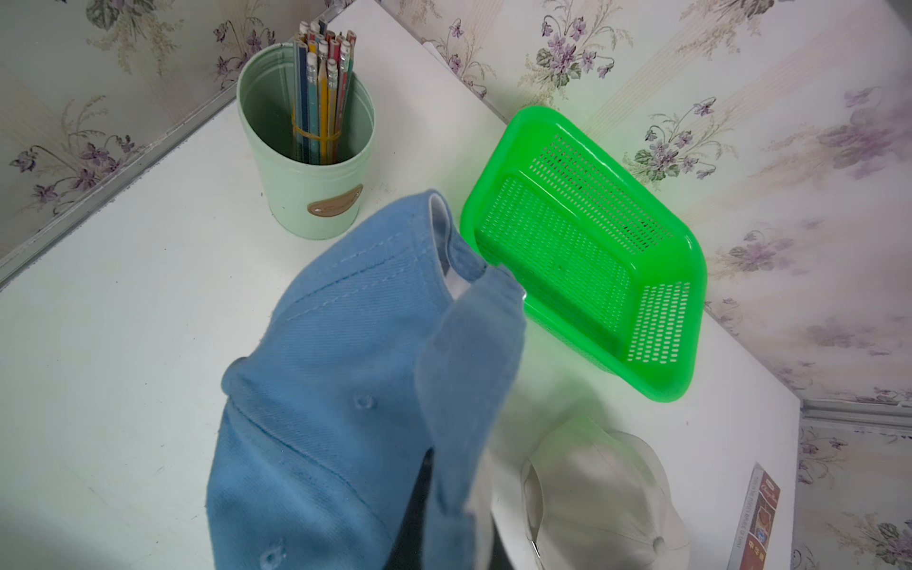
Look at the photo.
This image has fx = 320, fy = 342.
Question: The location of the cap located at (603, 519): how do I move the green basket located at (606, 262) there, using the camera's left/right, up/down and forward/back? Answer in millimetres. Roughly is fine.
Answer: Left: 107 mm, down: 264 mm, back: 213 mm.

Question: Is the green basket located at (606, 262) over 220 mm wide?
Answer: Yep.

